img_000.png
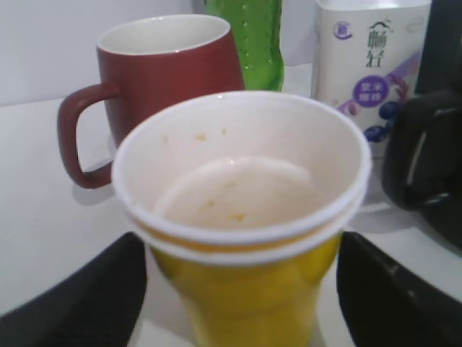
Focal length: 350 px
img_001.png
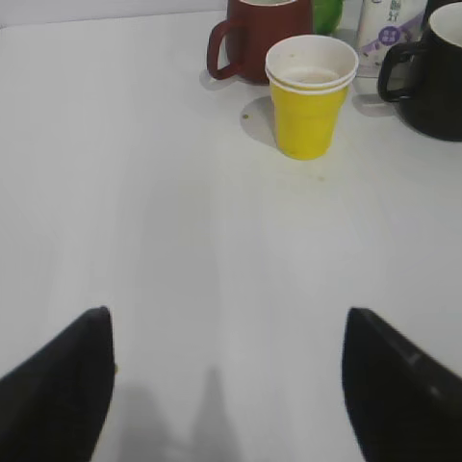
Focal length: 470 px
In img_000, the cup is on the left.
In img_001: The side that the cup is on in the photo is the right.
